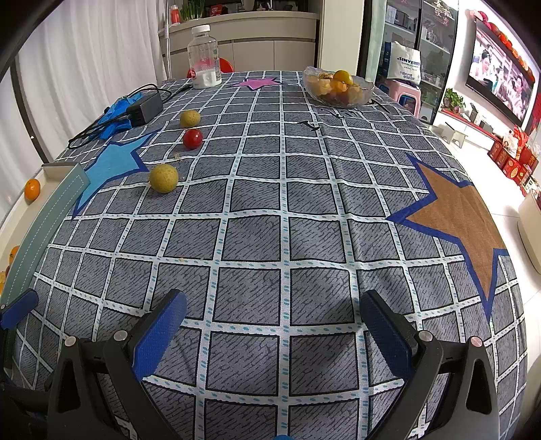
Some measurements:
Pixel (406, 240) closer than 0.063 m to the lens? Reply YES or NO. NO
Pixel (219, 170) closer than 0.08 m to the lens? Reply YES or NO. NO
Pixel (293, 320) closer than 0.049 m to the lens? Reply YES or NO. NO
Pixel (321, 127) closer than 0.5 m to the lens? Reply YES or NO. YES
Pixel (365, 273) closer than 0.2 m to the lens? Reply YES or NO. YES
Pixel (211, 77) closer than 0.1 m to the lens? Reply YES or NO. NO
